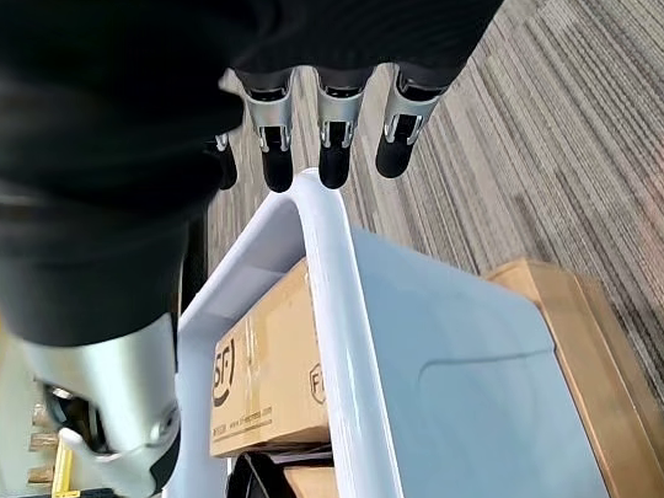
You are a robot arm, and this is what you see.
**between the point at (260, 415) and the point at (541, 193) which is further from camera**
the point at (541, 193)

**The point at (226, 288) closer than the point at (172, 252)?**
nope

**Tell me the distance between the camera and the point at (207, 124). Give it in centimeters.**
6.1 centimeters

**Depth of the point at (621, 253) from the viewer (centimeters)?**
50.5 centimeters

**Range to the point at (403, 439) (centimeters)?**
19.2 centimeters

**dist the point at (207, 124) to the point at (226, 288) (centimeters)?**
34.3 centimeters

